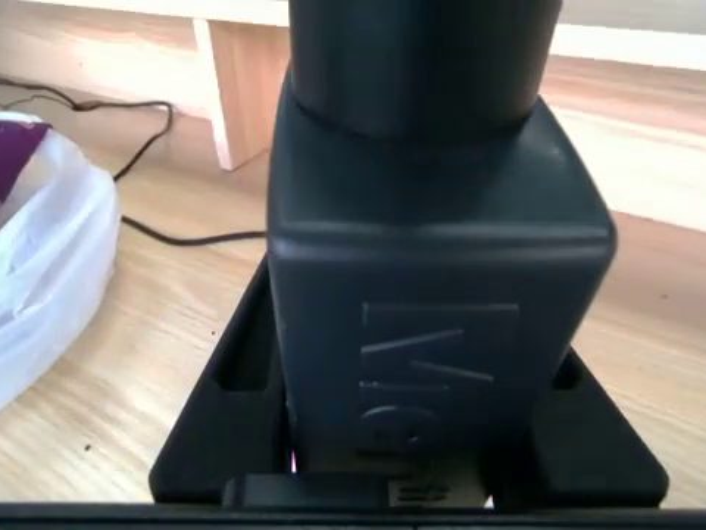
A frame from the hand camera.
From the viewpoint of this shot, is pixel (384, 379) under 0.15 m away? Answer yes or no. -> yes
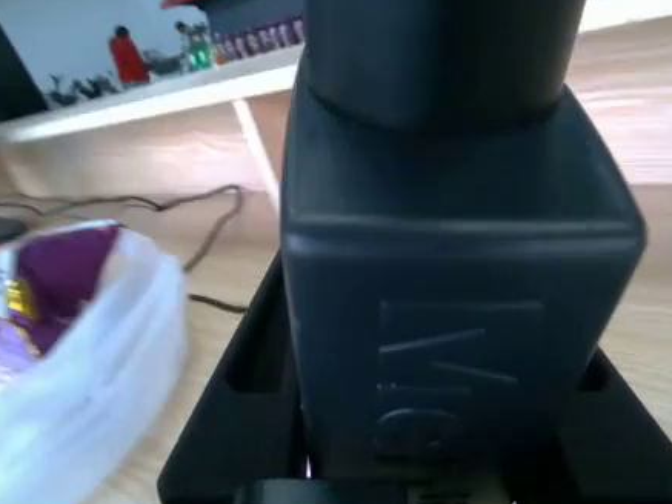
From the viewpoint of this shot, is pixel (405, 392) under 0.2 m away? Answer yes or no. -> yes
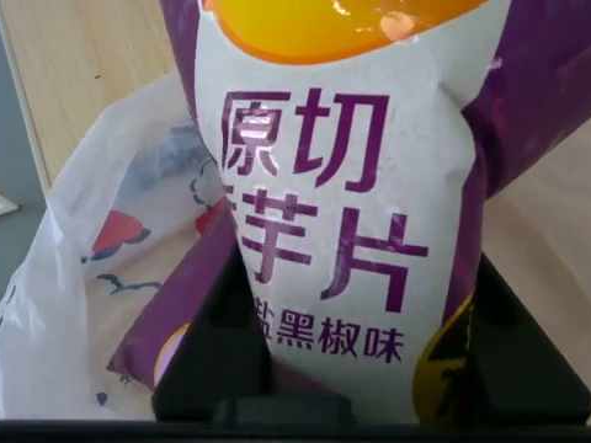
From the viewpoint of this shot, is pixel (69, 243) under 0.4 m away? Answer yes or no. -> yes
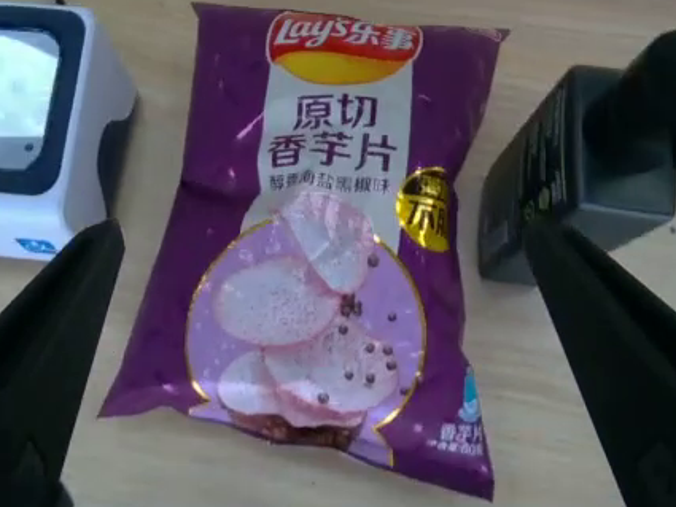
From the viewpoint of this shot, is pixel (522, 167) under 0.4 m away? Answer yes or no. -> yes
